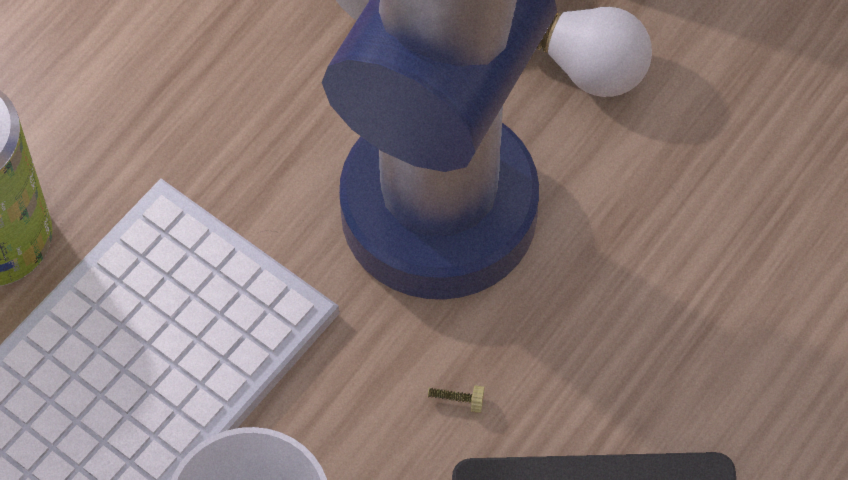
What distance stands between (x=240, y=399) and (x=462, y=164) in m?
0.20

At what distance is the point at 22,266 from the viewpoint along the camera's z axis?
1.23 metres

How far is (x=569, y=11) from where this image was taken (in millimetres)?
1326

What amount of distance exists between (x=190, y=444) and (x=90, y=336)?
0.08 metres

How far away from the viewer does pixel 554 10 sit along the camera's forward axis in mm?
1113

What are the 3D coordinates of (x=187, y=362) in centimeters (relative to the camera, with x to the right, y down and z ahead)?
(-12.8, 6.6, 120.1)

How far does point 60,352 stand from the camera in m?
1.20

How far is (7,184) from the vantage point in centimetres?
115.8

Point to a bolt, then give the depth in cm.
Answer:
[460, 397], 120.0 cm

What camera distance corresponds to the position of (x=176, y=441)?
3.872 ft

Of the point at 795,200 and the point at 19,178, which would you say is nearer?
the point at 19,178

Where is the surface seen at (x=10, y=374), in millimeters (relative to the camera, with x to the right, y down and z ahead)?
(-223, 72, 1198)

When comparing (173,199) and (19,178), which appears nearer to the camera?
(19,178)

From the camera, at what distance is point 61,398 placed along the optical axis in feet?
3.91

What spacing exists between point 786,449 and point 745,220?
0.14 meters

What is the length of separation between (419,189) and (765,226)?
21.4cm

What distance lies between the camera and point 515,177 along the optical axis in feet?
4.05
